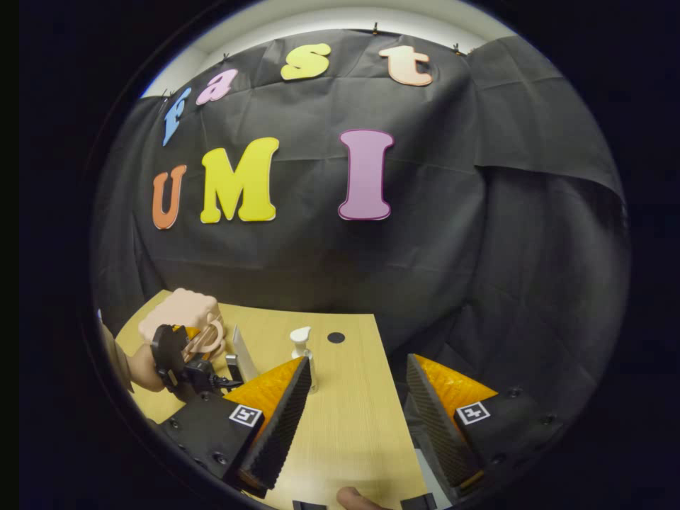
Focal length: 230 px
**Tell me the distance from the viewpoint to point (235, 398).**
About 8.2 cm.

**Tell me the distance from the viewpoint to point (290, 111).**
About 65.1 cm.

**Tell me the distance from the viewpoint to point (545, 355).**
About 44.8 cm.

**Tell me the distance from the viewpoint to the pump bottle at (299, 340).**
About 40.0 cm.

**Tell me the distance from the viewpoint to point (496, 260).**
About 70.8 cm.

**Tell me the distance from the viewpoint to point (250, 400).**
About 8.2 cm.

